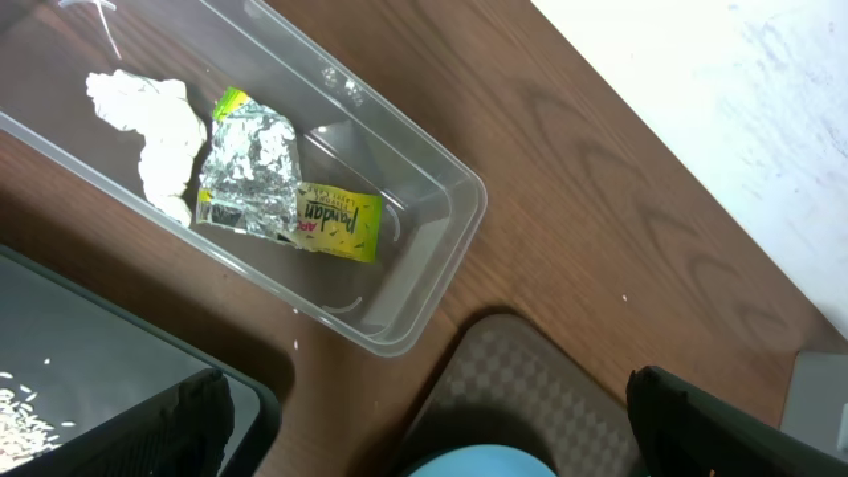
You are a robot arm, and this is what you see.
If you cropped inward from the right edge of this photo, which would be cut off first, the yellow-green packet seen at [338, 223] or the crumpled white scrap seen at [149, 117]? The yellow-green packet
If the crumpled white scrap seen at [149, 117] slid steadily rightward across the picture while the yellow-green packet seen at [338, 223] stayed put, would their side-to-side gap shrink at first? Yes
Tapping the silver wrapper seen at [252, 172] on its left edge sends it which way, toward the centre or away from the centre of the image? Toward the centre
